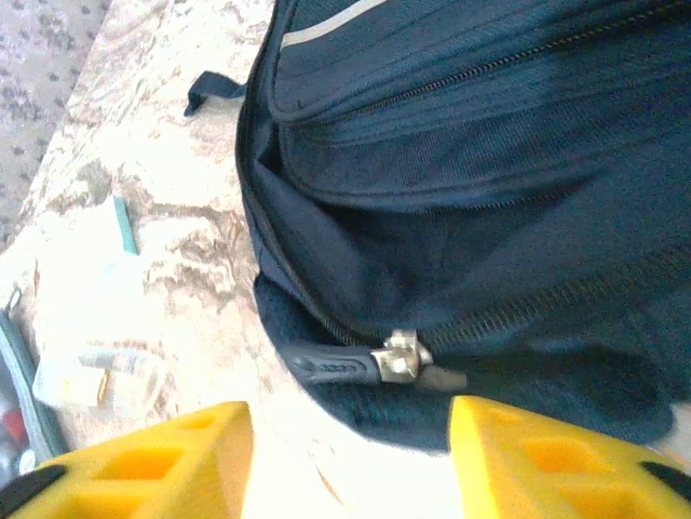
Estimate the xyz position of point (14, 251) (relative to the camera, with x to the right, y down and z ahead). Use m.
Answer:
(-0.378, -0.010, 0.474)

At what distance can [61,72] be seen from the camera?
574 mm

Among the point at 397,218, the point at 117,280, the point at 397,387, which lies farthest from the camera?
the point at 117,280

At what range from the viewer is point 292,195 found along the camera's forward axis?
0.644 feet

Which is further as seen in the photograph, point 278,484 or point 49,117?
point 49,117

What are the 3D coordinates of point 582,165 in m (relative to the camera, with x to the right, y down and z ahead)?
(0.072, -0.029, 0.127)

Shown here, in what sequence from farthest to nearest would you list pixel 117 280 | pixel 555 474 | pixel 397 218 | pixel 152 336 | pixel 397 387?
pixel 117 280
pixel 152 336
pixel 397 218
pixel 397 387
pixel 555 474

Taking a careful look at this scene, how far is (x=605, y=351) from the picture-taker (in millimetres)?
114

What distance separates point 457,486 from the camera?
6.61 inches

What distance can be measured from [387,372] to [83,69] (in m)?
0.622

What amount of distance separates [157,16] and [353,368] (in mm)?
518

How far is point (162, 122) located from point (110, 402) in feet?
0.825

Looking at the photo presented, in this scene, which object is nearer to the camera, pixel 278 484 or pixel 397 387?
pixel 397 387

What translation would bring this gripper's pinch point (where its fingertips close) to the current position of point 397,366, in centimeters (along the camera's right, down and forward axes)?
(1.5, -0.1, 4.2)

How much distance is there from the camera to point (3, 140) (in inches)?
20.81

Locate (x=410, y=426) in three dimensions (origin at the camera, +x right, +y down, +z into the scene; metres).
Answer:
(0.021, 0.055, 0.139)

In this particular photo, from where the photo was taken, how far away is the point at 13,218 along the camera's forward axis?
1.676ft

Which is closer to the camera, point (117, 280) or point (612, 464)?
point (612, 464)

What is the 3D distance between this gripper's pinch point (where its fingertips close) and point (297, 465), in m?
0.134

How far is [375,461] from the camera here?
0.188m

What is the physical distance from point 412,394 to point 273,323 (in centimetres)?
6.5

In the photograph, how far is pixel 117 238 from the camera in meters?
0.349

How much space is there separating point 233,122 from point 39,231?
0.943ft

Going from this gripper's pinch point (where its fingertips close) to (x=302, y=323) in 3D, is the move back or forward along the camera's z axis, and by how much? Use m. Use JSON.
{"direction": "forward", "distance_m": 0.075}

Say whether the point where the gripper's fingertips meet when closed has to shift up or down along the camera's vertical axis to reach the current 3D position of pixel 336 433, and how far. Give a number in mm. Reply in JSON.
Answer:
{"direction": "down", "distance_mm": 48}

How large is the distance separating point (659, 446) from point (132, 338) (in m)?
0.313

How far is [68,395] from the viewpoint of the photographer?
11.50 inches
